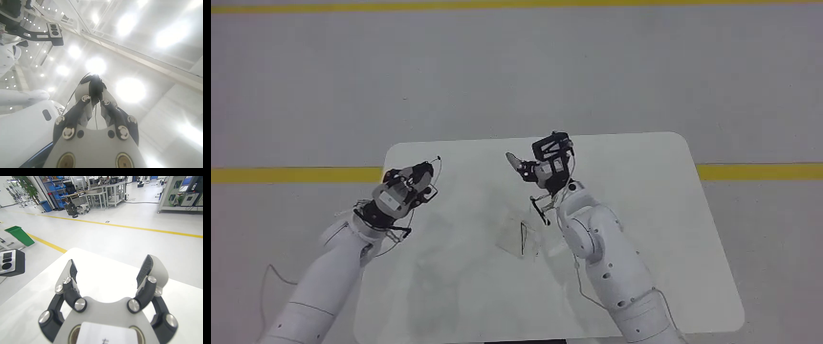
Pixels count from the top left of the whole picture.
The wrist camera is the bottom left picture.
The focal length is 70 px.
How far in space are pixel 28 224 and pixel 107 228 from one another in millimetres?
3549

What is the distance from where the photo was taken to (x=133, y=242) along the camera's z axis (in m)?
1.56

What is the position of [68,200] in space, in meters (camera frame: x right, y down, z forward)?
(-1.811, -2.475, 3.290)

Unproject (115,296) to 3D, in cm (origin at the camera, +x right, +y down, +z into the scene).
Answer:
(3.5, 18.3, 30.6)

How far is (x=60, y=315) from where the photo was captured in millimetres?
66

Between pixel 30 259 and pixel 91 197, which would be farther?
pixel 91 197

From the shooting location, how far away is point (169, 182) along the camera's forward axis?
1884mm

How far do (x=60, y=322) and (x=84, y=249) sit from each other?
1.60 meters

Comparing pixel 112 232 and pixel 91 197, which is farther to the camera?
pixel 91 197

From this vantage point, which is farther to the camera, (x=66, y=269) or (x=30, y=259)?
(x=30, y=259)

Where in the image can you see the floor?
[111, 236]

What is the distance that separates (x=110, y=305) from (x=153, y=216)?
9.503 ft

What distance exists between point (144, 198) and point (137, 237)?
350.8cm

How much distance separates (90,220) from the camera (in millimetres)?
2728

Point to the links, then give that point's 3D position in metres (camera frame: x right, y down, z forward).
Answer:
(70, 289), at (-0.037, 0.035, 0.071)

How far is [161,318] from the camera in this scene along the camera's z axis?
5.8 centimetres

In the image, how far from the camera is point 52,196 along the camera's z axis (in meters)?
3.86

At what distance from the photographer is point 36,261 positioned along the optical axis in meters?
1.46

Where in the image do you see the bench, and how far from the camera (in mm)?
(101,277), 372 mm

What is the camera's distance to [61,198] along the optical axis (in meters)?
3.85
